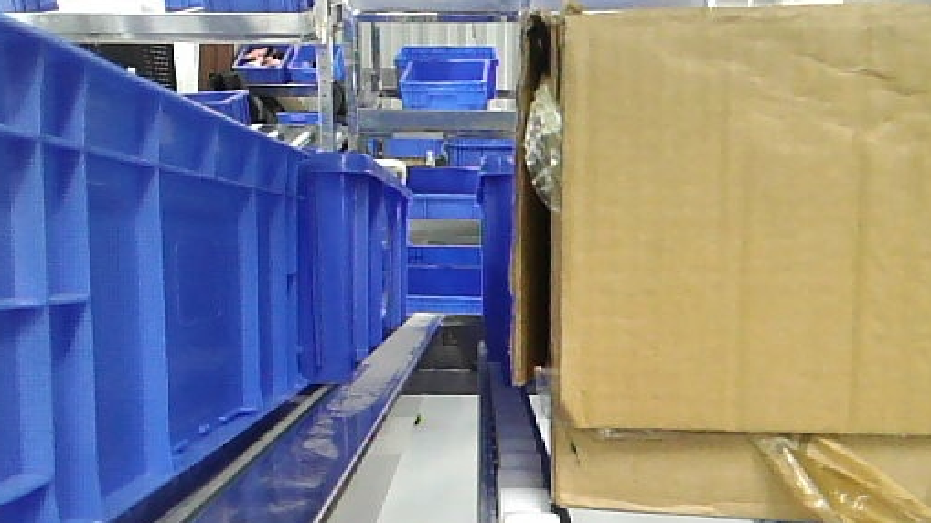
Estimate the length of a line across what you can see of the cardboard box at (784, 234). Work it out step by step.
Physical size: about 18.5 cm
Endpoints: (784, 8), (784, 518)
Size in pixels = 518 - 8 = 510 px
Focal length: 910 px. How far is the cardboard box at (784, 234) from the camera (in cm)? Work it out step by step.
Distance = focal length * physical size / size in pixels = 910 * 18.5 / 510 = 33.0 cm
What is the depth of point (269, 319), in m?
0.541
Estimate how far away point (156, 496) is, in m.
0.363
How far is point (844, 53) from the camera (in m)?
0.323
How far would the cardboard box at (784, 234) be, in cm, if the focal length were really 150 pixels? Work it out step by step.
Distance = focal length * physical size / size in pixels = 150 * 18.5 / 510 = 5.4 cm
